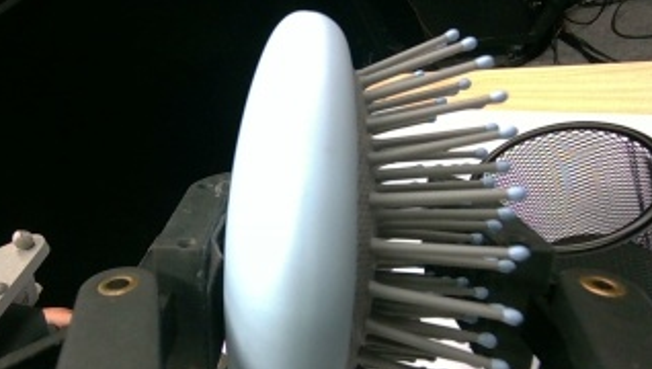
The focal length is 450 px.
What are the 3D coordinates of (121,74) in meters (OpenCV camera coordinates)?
(-0.509, -0.274, 1.071)

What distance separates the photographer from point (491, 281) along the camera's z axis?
0.080 metres

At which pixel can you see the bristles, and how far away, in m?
[443,232], 0.084 m

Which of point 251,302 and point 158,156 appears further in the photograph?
point 158,156

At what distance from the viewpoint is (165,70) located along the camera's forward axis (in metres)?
1.149

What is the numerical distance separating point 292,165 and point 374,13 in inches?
58.98

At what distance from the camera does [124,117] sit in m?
1.096

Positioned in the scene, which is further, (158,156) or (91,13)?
(158,156)

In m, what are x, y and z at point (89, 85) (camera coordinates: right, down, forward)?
(-0.569, -0.239, 1.024)

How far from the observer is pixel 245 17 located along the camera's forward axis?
1.295m

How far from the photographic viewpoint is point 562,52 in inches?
61.01

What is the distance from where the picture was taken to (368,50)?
153.4cm

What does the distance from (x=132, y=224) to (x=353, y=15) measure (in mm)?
933

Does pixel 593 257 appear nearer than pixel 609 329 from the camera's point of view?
No

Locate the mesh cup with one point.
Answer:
(593, 189)

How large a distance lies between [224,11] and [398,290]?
4.289 ft

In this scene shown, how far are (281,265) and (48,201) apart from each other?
116.4 cm

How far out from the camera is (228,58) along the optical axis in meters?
1.288

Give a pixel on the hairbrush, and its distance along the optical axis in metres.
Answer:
(294, 242), 0.063 metres

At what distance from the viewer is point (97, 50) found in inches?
40.08
